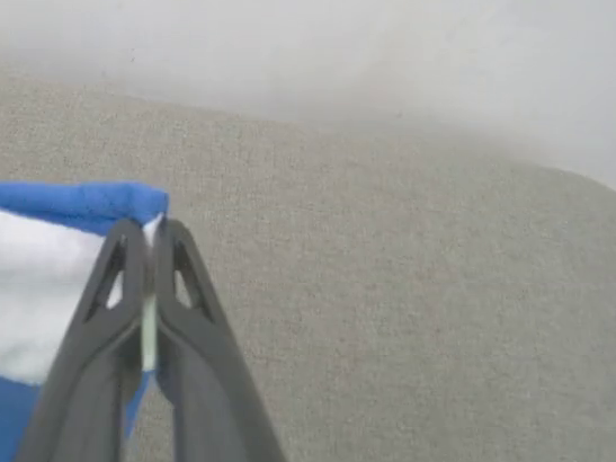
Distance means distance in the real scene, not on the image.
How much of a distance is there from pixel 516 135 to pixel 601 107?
0.218 ft

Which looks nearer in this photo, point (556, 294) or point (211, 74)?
point (556, 294)

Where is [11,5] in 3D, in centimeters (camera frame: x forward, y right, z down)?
(43.4, -25.5, -20.1)

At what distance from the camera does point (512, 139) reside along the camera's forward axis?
0.574 meters

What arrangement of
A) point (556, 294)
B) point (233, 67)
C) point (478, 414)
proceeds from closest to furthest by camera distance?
point (478, 414), point (556, 294), point (233, 67)

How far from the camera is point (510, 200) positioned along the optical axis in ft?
1.483

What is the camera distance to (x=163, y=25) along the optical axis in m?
0.458

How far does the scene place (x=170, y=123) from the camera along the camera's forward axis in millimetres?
410

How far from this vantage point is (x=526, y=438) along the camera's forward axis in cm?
33.9

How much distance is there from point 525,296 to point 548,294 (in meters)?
0.018

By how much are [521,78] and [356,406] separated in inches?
12.95

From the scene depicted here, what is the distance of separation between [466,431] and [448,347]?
48 mm

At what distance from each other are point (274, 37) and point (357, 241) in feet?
0.655

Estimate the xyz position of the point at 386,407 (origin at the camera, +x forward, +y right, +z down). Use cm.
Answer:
(32.4, 4.0, 9.5)

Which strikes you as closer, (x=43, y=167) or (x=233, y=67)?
(x=43, y=167)

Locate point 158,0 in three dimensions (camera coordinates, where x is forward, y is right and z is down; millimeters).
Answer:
(438, -120, -192)

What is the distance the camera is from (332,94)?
20.75 inches

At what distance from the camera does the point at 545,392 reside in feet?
1.182

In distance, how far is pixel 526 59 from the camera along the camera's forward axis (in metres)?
0.497

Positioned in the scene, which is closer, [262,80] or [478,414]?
[478,414]

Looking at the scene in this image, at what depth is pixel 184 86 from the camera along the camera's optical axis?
51.4 cm

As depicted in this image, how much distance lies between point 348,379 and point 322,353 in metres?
0.019

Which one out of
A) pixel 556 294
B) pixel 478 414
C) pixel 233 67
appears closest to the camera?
pixel 478 414
